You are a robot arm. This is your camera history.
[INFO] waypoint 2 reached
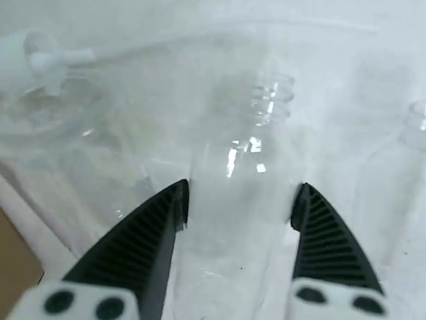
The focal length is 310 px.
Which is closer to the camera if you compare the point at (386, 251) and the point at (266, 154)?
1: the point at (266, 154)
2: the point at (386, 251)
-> 1
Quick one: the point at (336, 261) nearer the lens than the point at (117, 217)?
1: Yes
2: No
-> 1
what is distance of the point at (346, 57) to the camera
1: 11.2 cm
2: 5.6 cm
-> 1
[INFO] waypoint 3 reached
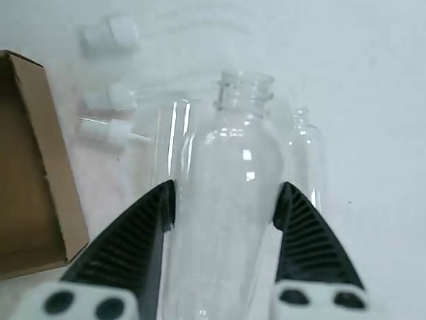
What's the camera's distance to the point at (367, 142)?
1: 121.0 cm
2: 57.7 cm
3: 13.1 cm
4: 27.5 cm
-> 4
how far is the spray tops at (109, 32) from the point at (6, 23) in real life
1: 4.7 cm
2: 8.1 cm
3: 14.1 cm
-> 2
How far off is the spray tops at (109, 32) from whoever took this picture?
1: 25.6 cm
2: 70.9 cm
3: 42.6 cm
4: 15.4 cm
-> 1
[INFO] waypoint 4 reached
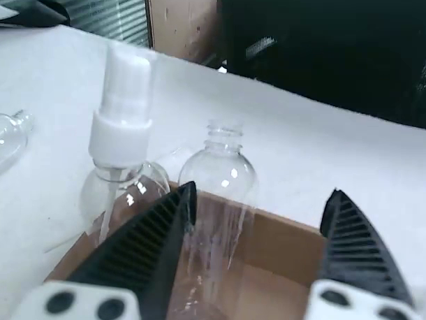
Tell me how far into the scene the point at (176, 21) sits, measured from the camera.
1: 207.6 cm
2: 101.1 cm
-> 2
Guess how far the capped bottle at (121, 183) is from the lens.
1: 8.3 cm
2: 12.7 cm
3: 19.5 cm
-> 2
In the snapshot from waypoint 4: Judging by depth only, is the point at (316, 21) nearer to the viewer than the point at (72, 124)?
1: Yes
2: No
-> 2
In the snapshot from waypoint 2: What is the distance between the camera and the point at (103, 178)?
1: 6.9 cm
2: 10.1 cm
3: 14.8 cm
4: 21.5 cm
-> 3
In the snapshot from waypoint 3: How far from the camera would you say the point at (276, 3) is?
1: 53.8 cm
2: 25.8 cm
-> 2
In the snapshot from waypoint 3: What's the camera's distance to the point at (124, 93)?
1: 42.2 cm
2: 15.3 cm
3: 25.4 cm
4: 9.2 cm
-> 3
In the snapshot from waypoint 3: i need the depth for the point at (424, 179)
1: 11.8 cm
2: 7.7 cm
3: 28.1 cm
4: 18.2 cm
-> 3
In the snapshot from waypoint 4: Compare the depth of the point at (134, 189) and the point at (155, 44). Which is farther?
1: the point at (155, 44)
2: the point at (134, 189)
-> 1
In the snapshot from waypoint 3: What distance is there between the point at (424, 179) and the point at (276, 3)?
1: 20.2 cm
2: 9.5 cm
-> 1
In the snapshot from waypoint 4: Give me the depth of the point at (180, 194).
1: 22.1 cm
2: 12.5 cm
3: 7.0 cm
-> 2
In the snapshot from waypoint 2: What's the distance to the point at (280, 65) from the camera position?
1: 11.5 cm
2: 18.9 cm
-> 1
